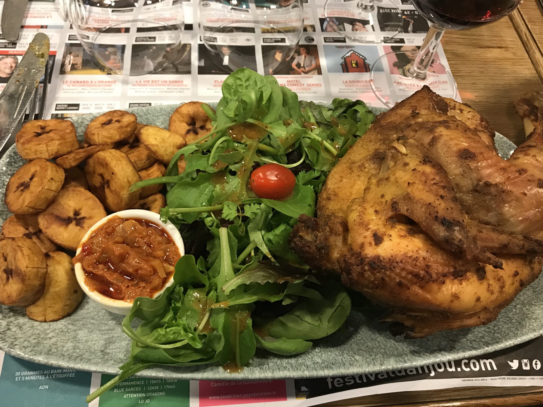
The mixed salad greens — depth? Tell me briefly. Somewhere near 11.4 in.
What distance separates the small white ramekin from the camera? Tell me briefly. Estimated at 11.1 in.
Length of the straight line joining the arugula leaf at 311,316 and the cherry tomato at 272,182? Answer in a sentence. That's roughly 3.2 in.
